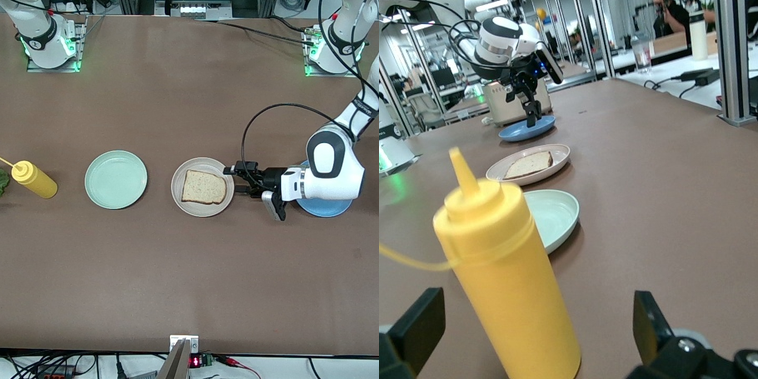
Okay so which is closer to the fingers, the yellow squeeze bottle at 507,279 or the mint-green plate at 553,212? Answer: yellow squeeze bottle
